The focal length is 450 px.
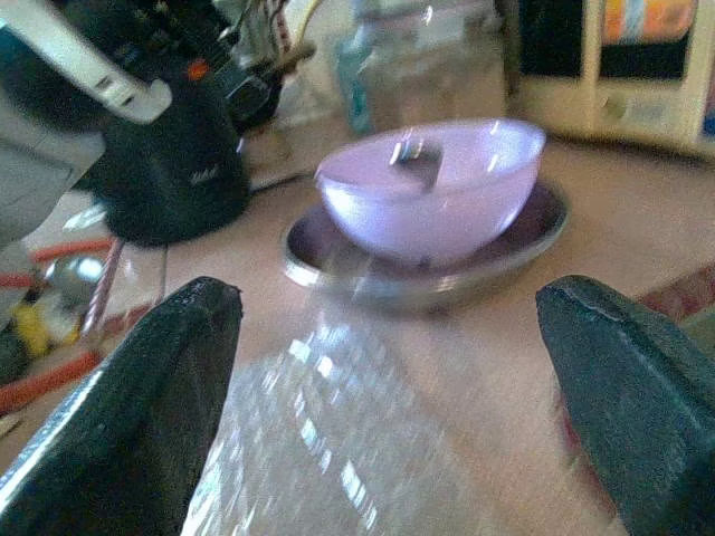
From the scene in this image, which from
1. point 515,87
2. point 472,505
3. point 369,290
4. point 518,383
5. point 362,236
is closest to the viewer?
point 472,505

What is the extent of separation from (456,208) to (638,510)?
0.577 ft

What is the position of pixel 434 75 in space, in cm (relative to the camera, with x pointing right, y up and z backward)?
(6.8, 16.2, -39.1)

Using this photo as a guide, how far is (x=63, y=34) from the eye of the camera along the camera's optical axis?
14.9 centimetres

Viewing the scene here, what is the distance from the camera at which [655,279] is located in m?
0.24

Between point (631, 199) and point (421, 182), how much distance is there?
0.15m

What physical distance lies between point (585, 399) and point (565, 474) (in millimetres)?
93

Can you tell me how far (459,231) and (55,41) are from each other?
19.0 cm

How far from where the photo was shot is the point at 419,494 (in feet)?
0.52

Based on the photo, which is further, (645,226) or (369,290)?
(645,226)

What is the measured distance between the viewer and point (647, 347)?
6.6 centimetres

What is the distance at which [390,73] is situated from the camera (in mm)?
404

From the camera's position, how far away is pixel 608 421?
0.07m

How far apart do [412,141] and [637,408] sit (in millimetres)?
298

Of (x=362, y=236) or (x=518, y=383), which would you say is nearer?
(x=518, y=383)

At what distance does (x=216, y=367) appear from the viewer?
0.08 m

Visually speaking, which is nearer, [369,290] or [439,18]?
[369,290]

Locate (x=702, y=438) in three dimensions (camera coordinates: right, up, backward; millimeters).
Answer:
(43, -22, -56)

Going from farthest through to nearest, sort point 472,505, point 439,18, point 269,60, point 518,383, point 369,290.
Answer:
point 269,60 → point 439,18 → point 369,290 → point 518,383 → point 472,505

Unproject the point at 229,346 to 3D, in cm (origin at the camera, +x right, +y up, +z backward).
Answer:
(-2.5, -1.7, -9.1)

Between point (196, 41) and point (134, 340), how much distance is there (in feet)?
0.56

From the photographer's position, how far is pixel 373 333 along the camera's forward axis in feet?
0.80

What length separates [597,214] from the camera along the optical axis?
30.5 centimetres
